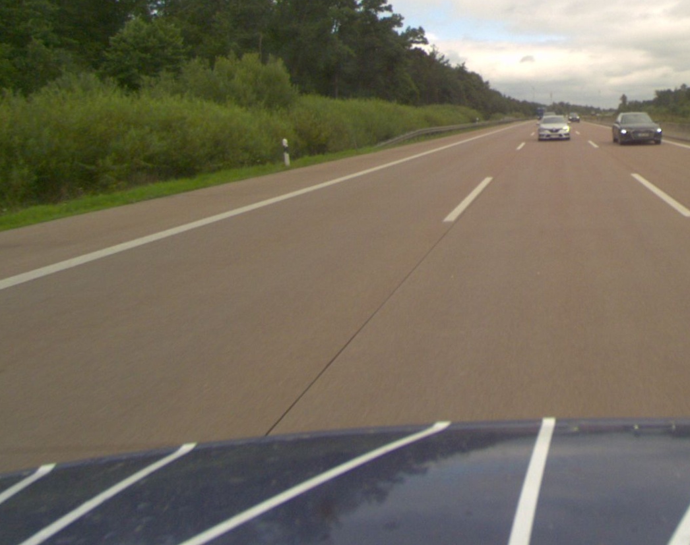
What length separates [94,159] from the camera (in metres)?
20.2

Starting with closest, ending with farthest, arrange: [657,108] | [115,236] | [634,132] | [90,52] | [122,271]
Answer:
1. [122,271]
2. [115,236]
3. [634,132]
4. [657,108]
5. [90,52]

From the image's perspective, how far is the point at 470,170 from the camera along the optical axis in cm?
1739

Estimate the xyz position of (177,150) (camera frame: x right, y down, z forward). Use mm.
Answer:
(-5033, -4008, 21652)

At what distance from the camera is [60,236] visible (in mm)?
11266

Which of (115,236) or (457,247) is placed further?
(115,236)

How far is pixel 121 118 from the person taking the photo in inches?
814

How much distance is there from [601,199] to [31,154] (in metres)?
14.8

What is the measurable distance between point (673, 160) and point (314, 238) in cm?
1284

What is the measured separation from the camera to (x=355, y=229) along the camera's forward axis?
9.55m

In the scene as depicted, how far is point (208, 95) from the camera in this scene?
107ft

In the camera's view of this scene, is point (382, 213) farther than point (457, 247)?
Yes

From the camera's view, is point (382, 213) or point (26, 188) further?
point (26, 188)

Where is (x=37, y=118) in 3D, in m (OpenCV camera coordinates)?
(-7.76, -4.35, 19.16)

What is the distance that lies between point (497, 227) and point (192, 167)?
51.0 feet

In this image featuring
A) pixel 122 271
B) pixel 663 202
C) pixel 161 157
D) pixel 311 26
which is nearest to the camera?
pixel 122 271

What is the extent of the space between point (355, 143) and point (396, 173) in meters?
16.4

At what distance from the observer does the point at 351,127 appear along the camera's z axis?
112 ft

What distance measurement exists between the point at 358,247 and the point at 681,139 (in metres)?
24.7

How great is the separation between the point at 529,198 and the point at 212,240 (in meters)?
5.46

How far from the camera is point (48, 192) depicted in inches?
798

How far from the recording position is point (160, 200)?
14761 millimetres

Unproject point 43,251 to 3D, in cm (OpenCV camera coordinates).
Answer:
(-385, -45, 1024)
